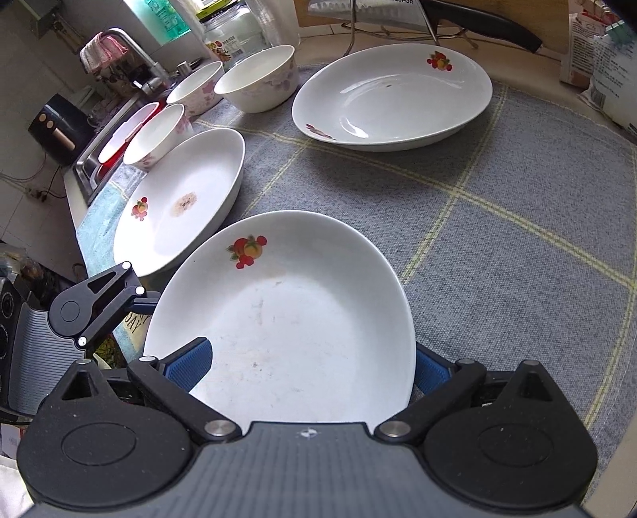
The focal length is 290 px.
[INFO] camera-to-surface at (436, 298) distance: 6 inches
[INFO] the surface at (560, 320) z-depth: 5 inches
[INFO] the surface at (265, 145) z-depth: 11 inches
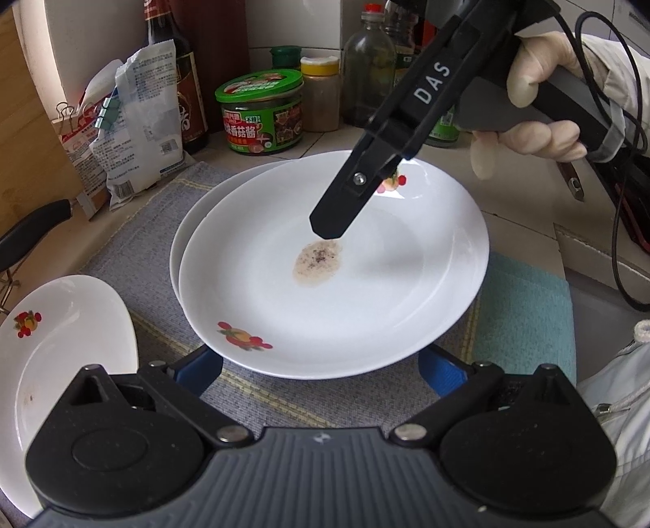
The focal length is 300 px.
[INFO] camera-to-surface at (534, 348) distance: 7 inches
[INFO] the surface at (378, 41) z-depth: 11 inches
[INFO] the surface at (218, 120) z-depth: 14 inches
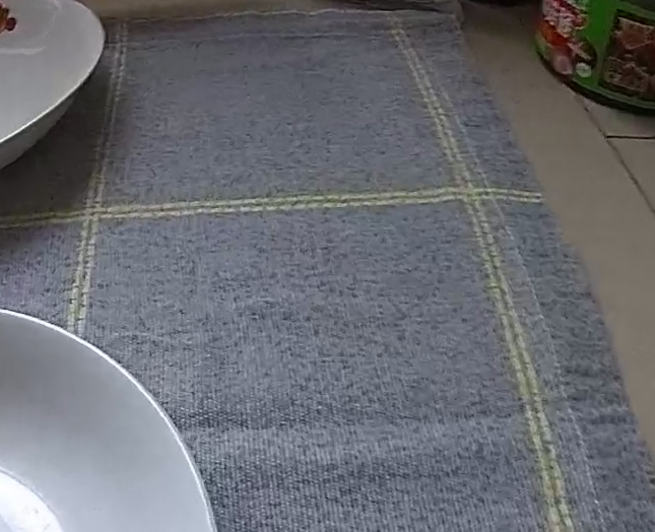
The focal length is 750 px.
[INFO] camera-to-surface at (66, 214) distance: 11 inches
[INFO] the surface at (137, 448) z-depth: 7 inches
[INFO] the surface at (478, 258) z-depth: 11 inches
